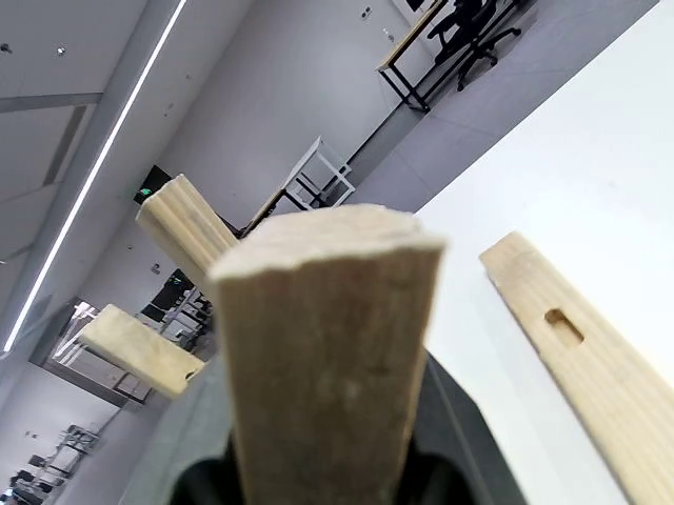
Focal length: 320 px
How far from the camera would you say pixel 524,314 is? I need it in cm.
23.3 cm.
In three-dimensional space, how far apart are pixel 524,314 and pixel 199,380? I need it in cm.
23.4 cm.
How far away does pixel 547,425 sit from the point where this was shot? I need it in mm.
187 mm.
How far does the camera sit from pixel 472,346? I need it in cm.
25.7 cm.
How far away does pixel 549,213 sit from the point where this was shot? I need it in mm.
279 mm.
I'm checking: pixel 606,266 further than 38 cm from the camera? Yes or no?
No.
